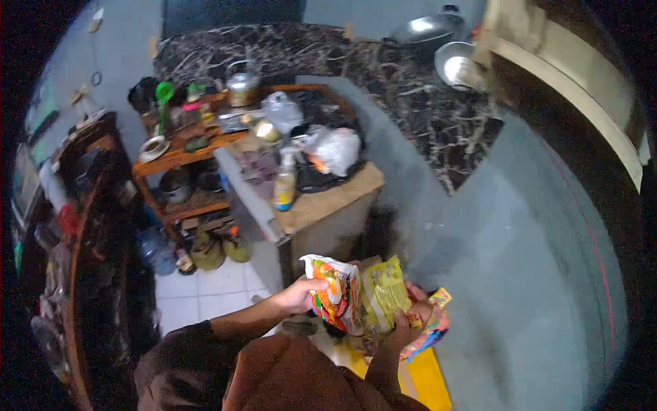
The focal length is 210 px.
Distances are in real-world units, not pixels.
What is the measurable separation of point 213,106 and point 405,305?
51.66 inches

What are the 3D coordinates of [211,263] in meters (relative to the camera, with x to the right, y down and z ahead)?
(-0.928, 0.389, 1.368)

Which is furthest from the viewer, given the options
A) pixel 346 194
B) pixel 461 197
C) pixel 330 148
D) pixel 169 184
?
pixel 169 184

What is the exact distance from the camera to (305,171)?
0.53 m

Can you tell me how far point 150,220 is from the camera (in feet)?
3.82

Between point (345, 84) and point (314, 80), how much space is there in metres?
0.25

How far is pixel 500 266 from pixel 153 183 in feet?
6.69

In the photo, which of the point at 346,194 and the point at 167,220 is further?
the point at 167,220

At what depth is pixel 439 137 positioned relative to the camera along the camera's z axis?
763mm

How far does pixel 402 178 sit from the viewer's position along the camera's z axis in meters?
1.03

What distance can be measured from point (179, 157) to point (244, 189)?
2.609 ft

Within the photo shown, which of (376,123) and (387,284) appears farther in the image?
(376,123)

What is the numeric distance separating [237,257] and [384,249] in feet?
3.49

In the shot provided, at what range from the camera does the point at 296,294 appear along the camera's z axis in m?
0.32

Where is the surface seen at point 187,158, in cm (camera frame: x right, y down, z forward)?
(-84.4, -30.6, 96.8)

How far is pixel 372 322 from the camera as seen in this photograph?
0.30m

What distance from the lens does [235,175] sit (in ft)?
2.01

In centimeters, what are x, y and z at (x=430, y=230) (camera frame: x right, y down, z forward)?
(43.1, 8.3, 86.7)

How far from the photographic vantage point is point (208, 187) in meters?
1.24

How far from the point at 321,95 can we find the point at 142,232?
5.898 ft

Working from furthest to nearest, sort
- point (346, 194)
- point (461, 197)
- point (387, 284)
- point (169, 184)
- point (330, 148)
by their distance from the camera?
1. point (169, 184)
2. point (461, 197)
3. point (346, 194)
4. point (330, 148)
5. point (387, 284)

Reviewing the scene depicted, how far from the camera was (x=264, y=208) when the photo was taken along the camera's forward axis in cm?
56.3

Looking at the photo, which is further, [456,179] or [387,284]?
[456,179]
